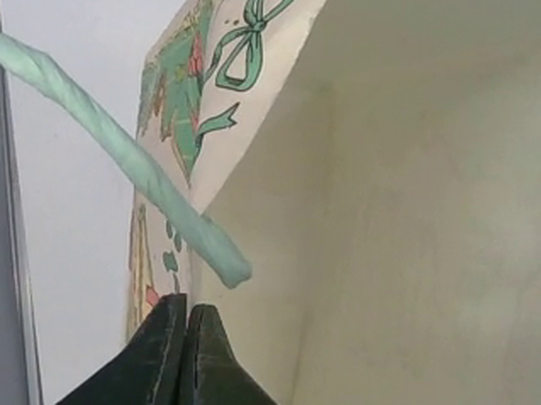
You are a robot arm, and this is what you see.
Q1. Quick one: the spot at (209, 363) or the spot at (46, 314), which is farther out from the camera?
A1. The spot at (46, 314).

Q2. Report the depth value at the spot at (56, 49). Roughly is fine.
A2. Roughly 56 centimetres.

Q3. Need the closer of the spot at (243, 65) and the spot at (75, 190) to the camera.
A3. The spot at (243, 65).

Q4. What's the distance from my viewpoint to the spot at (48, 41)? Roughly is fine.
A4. Roughly 56 centimetres.

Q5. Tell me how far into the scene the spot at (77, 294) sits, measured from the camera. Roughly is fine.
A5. Roughly 53 centimetres.

